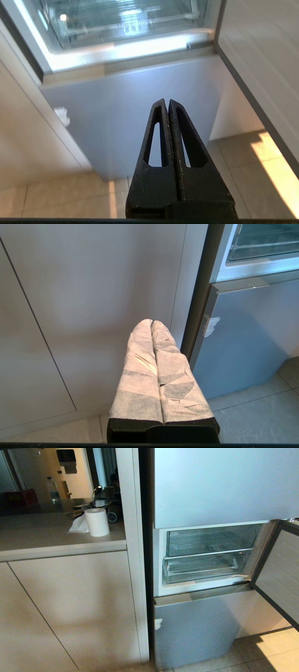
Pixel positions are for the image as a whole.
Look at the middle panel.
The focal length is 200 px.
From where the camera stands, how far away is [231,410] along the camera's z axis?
1.266 m

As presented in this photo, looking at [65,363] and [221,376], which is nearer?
[65,363]

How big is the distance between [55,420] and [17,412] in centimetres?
22.0

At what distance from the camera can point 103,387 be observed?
981mm

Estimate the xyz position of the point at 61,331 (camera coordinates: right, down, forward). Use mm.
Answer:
(-298, -15, 663)

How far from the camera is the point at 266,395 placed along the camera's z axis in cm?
135.6

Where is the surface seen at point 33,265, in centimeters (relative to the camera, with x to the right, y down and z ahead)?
(-29.3, -17.8, 49.3)

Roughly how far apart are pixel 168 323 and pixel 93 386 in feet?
1.547

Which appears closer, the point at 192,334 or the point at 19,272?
the point at 19,272

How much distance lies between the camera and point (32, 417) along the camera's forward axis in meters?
0.969

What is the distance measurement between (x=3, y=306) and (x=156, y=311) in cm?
48.2

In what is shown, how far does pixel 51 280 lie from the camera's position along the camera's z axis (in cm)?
53.4

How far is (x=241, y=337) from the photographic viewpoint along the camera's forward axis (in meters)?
0.900

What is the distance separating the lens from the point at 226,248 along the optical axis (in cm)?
64.8

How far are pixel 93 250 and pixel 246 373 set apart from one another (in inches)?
41.49

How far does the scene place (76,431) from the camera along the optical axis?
1.104 meters

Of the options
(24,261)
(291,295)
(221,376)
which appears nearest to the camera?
(24,261)

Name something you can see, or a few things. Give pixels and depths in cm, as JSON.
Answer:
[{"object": "cabinet", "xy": [74, 301], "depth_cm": 60.5}]
